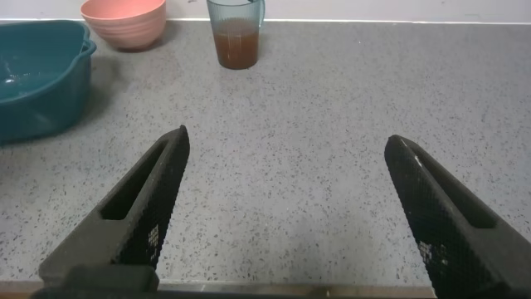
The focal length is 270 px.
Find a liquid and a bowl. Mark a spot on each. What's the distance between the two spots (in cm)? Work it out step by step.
Liquid: at (236, 30), depth ~ 41.4 cm
Bowl: at (46, 48), depth ~ 42.5 cm
Offset across the image ~ 30.5 cm
Depth offset = 42.5 - 41.4 = 1.1 cm
Total distance = sqrt(offset across the image**2 + depth offset**2) = sqrt(30.5**2 + 1.1**2) = 30.5 cm
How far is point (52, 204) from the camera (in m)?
0.287
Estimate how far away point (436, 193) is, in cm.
8.6
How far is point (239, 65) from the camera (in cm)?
46.1
